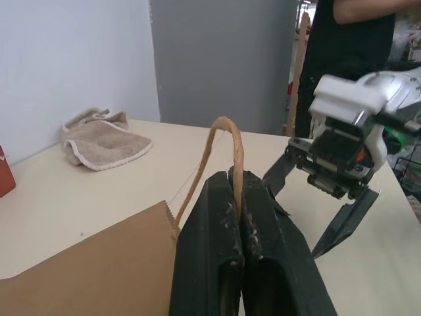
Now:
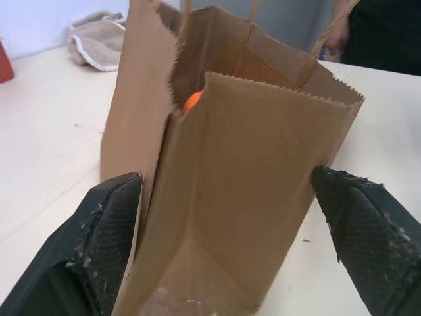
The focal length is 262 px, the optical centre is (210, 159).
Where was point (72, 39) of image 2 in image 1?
[68, 143]
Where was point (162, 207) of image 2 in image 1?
out of view
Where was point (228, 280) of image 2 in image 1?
out of view
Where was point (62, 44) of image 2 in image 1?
[55, 143]
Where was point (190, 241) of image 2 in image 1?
out of view
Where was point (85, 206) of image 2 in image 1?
on the gripper
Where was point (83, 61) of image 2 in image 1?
[79, 163]
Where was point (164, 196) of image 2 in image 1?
out of view
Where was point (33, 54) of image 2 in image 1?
[29, 157]
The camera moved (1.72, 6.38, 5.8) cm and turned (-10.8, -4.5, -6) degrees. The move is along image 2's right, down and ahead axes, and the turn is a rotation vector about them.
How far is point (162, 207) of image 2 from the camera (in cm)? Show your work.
Match in image 1: out of view, so can't triangulate
Depth ≈ 10.0 cm
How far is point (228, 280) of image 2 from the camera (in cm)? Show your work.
Match in image 1: out of view, so can't triangulate
Depth ≈ 17.1 cm
